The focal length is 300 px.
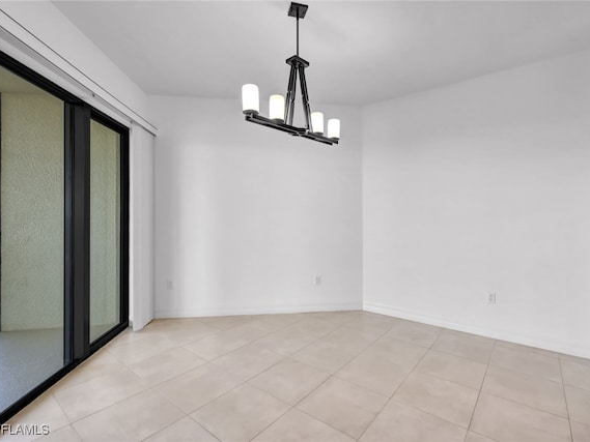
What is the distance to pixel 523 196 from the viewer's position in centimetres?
293

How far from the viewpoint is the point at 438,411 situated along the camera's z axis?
194cm

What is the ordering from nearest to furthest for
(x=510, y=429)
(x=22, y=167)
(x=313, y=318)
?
(x=510, y=429) → (x=22, y=167) → (x=313, y=318)

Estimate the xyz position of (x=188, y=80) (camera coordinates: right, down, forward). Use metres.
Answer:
(-1.20, -1.59, 3.45)

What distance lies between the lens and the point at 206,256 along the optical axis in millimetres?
3952

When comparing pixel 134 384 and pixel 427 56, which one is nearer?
pixel 134 384

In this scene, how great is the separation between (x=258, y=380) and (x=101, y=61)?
3.11 m

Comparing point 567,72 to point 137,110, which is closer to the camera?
point 567,72

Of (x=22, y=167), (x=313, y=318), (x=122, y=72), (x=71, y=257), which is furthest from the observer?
(x=313, y=318)

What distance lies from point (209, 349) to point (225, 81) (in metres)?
2.88

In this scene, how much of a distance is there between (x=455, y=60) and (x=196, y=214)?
3.38 metres

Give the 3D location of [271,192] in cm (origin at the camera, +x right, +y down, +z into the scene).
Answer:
(-31, -39, 403)

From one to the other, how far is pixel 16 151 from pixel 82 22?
3.74 ft

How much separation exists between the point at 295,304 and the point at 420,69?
125 inches

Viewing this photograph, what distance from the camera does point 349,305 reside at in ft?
13.6

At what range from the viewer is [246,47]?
109 inches

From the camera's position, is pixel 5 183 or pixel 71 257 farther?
pixel 71 257

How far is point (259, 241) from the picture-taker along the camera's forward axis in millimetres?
4027

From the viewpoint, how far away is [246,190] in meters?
3.99

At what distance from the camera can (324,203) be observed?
4091mm

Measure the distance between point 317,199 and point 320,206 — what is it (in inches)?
4.2

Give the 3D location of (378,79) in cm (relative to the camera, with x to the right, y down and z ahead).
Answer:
(95, -160, 333)

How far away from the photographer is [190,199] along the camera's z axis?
393 centimetres
